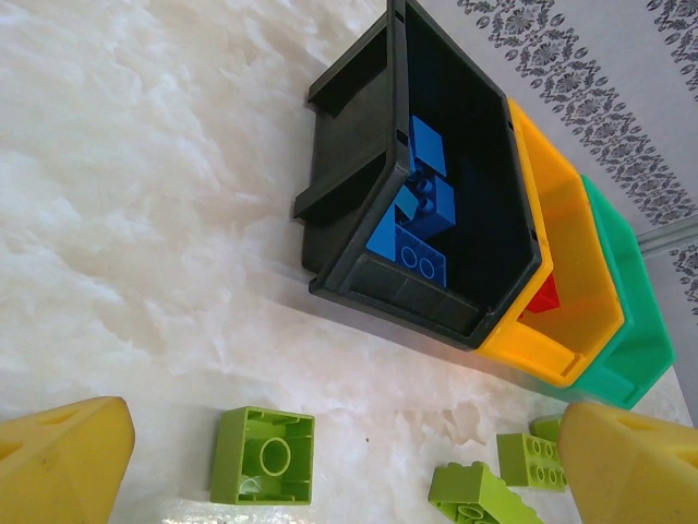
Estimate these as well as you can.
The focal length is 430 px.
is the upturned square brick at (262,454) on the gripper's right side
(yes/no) No
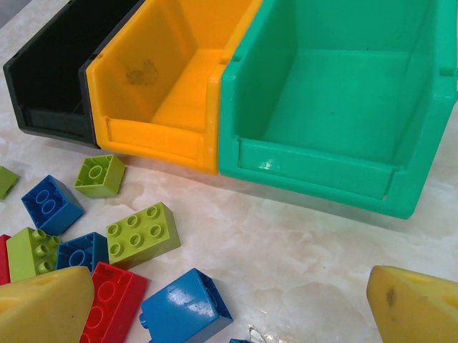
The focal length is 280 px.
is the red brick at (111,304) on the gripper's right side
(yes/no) No
